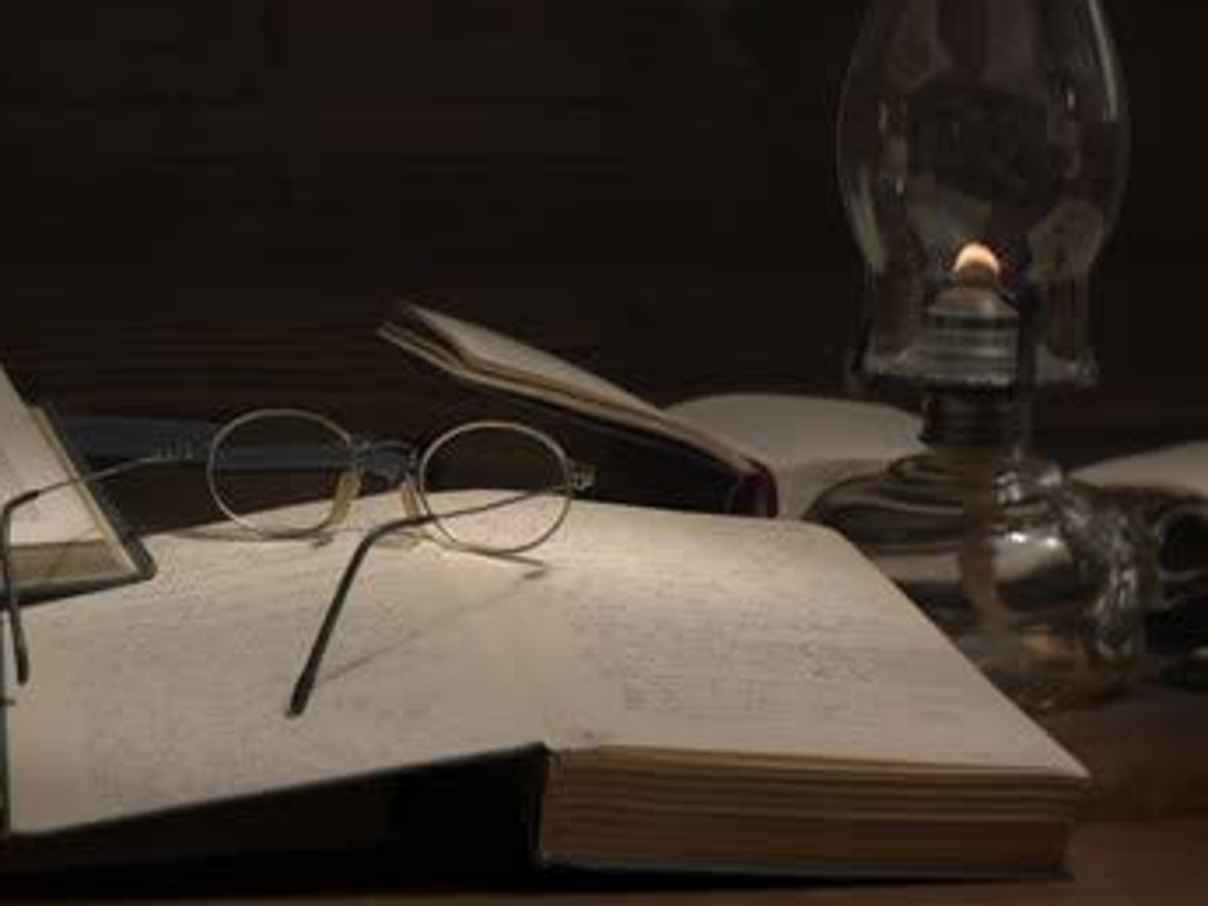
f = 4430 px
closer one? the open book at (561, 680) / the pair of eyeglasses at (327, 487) open book
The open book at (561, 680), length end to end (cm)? 28.9
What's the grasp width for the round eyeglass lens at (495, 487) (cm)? 4.9
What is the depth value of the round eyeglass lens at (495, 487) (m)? 1.449
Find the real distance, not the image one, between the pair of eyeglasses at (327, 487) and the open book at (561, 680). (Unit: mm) 289
